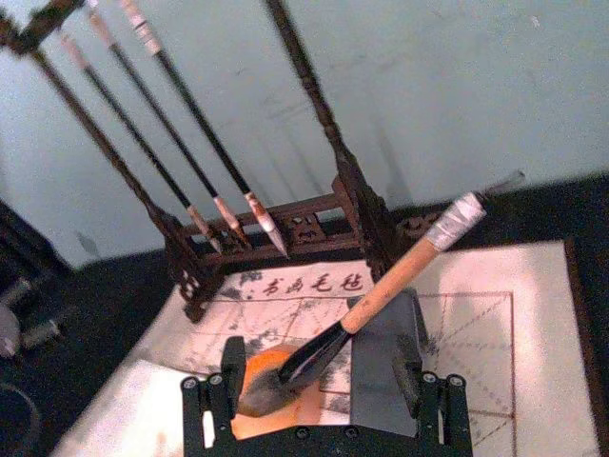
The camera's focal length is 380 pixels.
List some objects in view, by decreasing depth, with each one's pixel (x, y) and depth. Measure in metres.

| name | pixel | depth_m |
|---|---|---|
| dark wooden brush stand | [199, 270] | 0.481 |
| wooden calligraphy brush | [270, 390] | 0.283 |
| calligraphy felt mat | [501, 319] | 0.281 |
| black thin calligraphy brush | [138, 21] | 0.275 |

